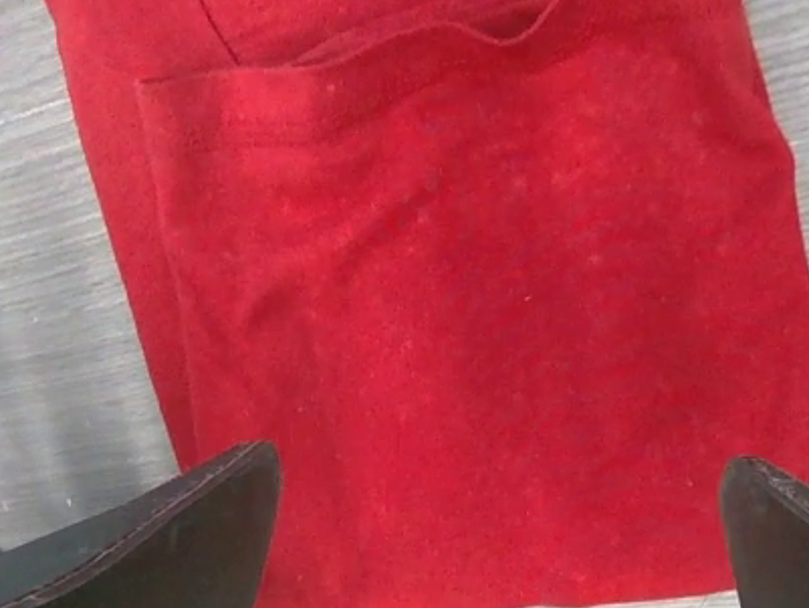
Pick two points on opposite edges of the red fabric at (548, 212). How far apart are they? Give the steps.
Physical size ≈ 24.1 cm
Edge pixels: (125, 277), (791, 176)
Apparent size = √((791 − 125)² + (277 − 176)²) = 674 px
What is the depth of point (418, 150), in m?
0.251
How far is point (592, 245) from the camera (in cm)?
25.1
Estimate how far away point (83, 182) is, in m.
0.310
